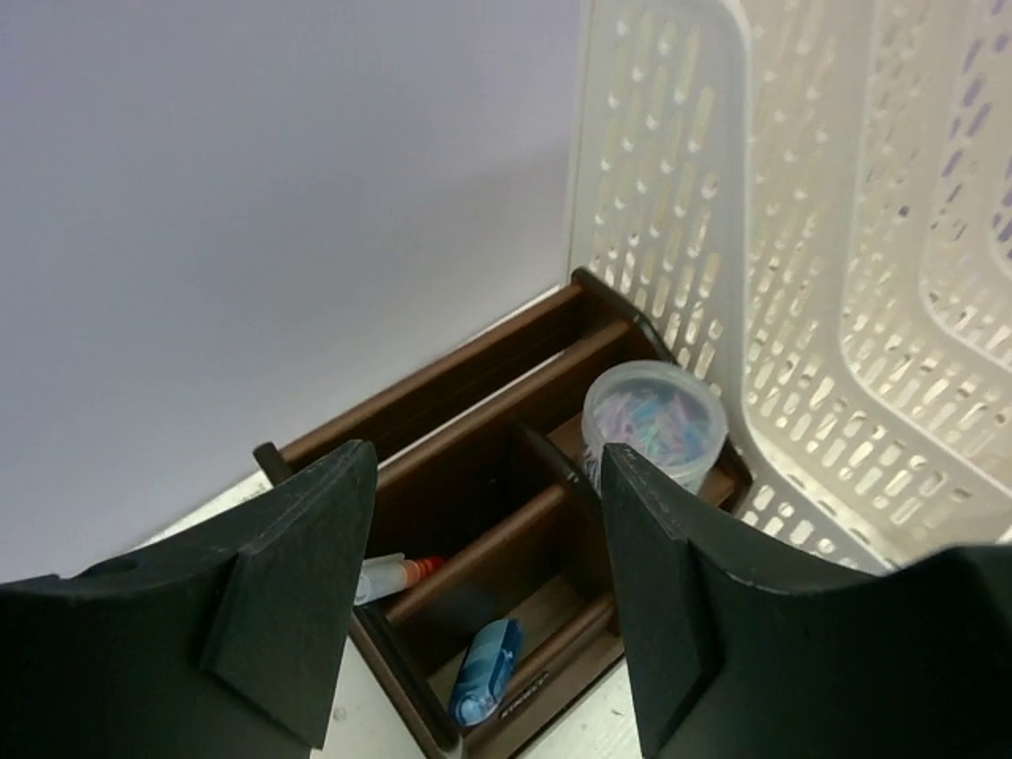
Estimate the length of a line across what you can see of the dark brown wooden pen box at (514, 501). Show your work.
Real size ≈ 17.6 cm
Edges: (437, 361), (607, 670)
Size in the image = √((607 - 437)² + (670 - 361)²) = 353 px
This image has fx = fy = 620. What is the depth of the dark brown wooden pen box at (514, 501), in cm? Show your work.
Distance from the camera = focal length · real size / size in the image = 620 · 17.6 / 353 = 30.9 cm
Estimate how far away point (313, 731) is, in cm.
10.8
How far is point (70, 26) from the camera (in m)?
0.217
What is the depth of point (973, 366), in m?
0.356
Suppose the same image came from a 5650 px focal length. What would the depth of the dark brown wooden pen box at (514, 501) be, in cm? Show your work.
Distance from the camera = focal length · real size / size in the image = 5650 · 17.6 / 353 = 281.7 cm
